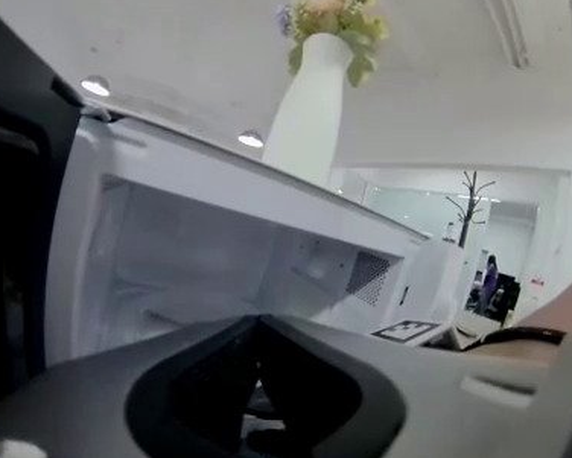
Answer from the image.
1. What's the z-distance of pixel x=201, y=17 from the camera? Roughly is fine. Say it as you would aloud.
seven feet
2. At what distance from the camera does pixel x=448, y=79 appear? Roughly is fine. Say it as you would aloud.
eight feet
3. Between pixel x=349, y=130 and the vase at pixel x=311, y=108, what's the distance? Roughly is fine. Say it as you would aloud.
thirteen feet
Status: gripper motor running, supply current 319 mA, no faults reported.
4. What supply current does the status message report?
319 mA
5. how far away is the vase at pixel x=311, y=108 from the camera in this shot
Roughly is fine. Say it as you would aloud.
one foot
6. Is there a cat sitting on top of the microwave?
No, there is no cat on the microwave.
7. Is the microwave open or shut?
Open
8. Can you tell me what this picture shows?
A wide-angle view from a gripper faces an open, white-framed microwave with a white vase of flowers on top, in a bright white room with a coat stand and a person in the background.
